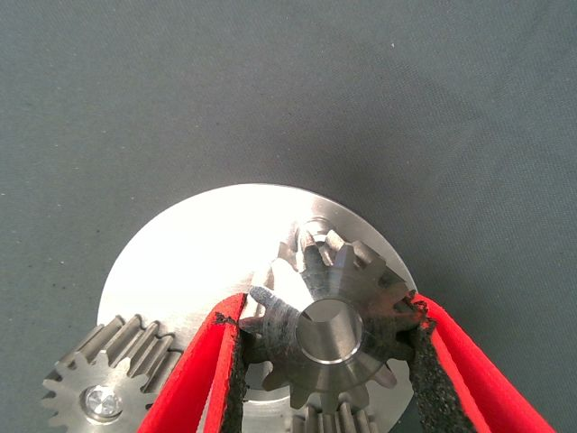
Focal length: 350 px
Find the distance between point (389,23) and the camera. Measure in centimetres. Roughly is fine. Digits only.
13

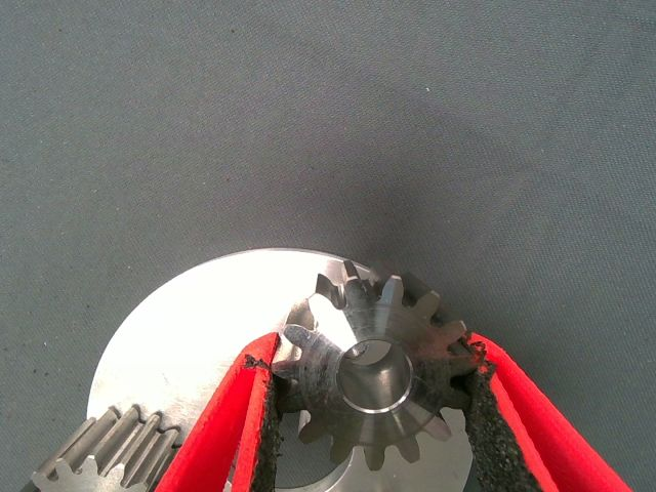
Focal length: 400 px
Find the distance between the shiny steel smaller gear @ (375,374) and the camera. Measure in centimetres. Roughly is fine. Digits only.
8

